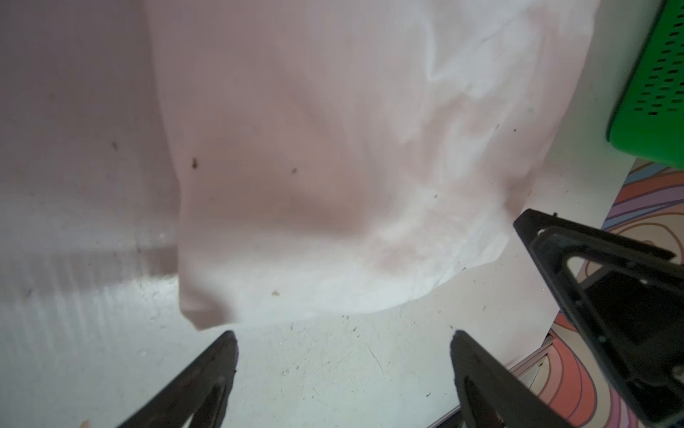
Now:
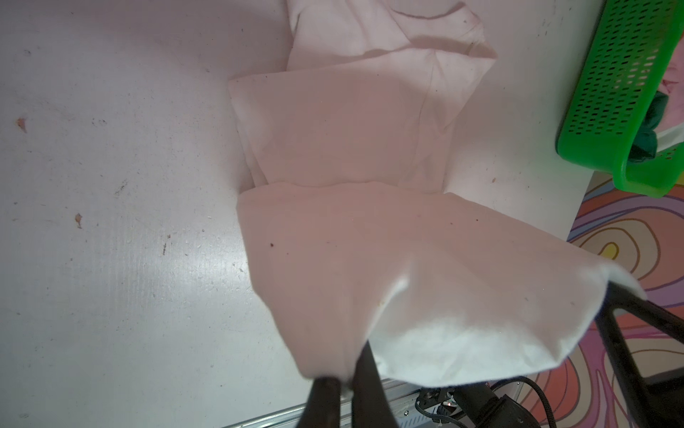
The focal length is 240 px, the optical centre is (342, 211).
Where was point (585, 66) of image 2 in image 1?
[669, 4]
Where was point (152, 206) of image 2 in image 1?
out of view
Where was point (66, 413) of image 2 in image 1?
out of view
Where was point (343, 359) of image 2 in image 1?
moved
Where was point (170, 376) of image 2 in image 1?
out of view
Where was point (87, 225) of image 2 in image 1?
out of view
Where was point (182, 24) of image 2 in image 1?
out of view
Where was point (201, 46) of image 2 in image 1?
out of view
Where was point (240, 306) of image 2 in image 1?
out of view
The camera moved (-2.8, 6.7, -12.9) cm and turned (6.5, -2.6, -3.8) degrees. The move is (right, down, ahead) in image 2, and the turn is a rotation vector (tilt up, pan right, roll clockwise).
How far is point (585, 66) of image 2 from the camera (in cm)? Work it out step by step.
Same point in image 1: (669, 4)
Lens distortion: small, but non-square pixels can throw off triangulation
Estimated depth ≈ 37.1 cm
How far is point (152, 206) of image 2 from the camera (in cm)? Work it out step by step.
Same point in image 1: out of view, so can't triangulate
Estimated depth ≈ 19.3 cm
